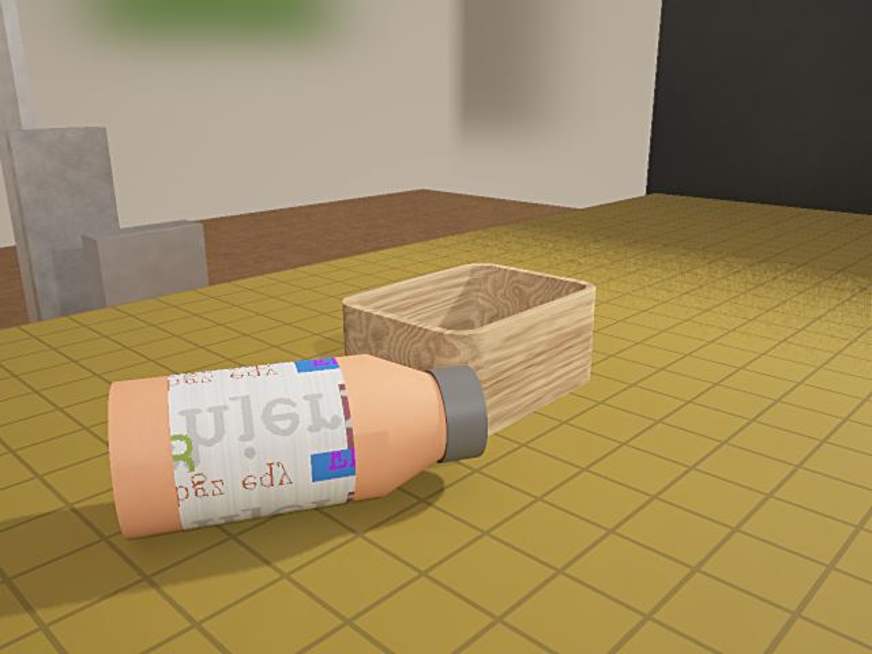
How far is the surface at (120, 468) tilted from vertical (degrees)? 20 degrees
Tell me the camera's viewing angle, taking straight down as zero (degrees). 72 degrees
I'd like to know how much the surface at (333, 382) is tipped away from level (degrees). 26 degrees
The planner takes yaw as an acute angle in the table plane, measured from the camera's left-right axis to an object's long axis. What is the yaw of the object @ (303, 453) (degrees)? 18 degrees
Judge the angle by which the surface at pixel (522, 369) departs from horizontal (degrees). 90 degrees
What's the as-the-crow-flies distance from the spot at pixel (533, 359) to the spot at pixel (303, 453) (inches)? 4.4 inches
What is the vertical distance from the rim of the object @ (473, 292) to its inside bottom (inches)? 1.5 inches
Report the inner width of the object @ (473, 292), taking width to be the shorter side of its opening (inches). 2.4 inches
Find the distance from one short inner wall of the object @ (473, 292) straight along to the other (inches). 3.4 inches
